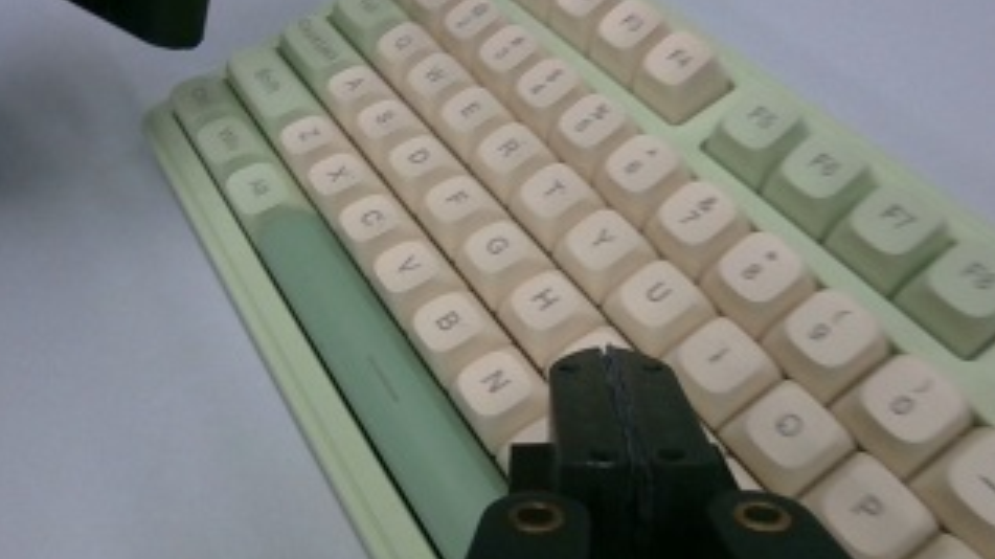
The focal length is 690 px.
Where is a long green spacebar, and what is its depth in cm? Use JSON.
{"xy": [437, 463], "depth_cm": 13.3}
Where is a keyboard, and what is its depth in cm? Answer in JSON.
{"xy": [497, 180], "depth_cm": 16.7}
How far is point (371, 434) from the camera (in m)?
0.14
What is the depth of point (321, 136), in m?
0.18
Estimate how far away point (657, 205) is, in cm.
15.3
